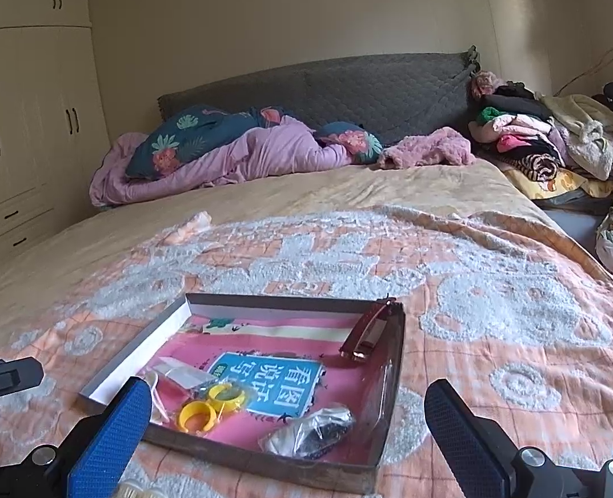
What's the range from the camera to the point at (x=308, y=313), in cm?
43.6 centimetres.
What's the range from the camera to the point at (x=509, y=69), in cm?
177.9 centimetres.
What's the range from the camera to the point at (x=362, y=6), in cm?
190.4 centimetres.
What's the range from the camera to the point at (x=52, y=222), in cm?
211.3 centimetres.
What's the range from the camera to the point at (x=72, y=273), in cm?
77.4 centimetres.
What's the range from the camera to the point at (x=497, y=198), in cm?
87.9 centimetres.
